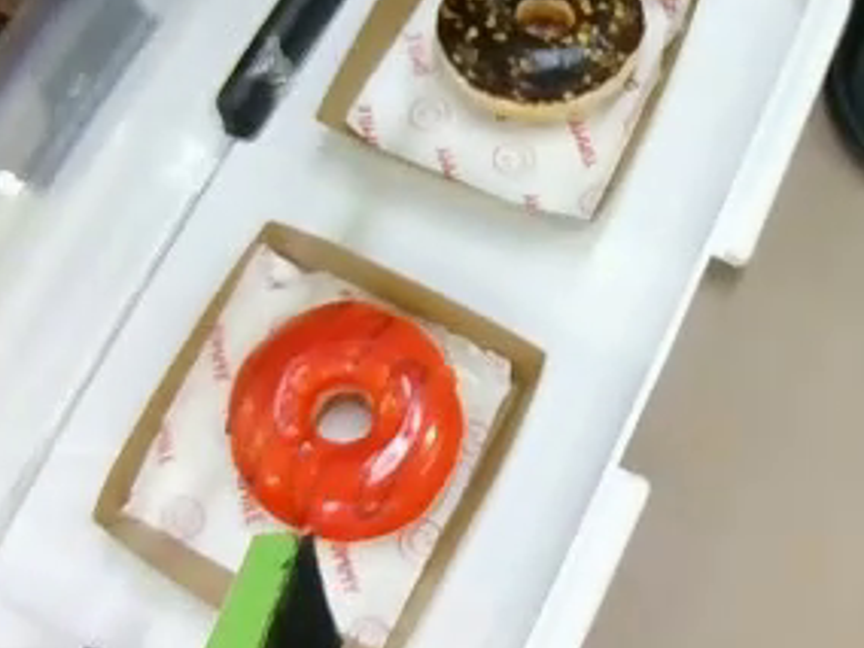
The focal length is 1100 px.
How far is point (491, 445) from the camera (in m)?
0.42
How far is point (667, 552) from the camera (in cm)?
42.4
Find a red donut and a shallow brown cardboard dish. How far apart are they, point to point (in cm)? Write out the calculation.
Red donut: pixel (354, 491), depth ≈ 39.2 cm
Shallow brown cardboard dish: pixel (159, 552), depth ≈ 39.4 cm
Difference across the image ≈ 8.3 cm
Depth difference = 39.4 - 39.2 = 0.2 cm
Straight-line distance = sqrt(difference across the image^2 + depth difference^2) = sqrt(8.3^2 + 0.2^2) = 8.3 cm
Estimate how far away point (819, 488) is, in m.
0.43
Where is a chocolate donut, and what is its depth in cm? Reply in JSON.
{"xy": [536, 28], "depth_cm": 48.9}
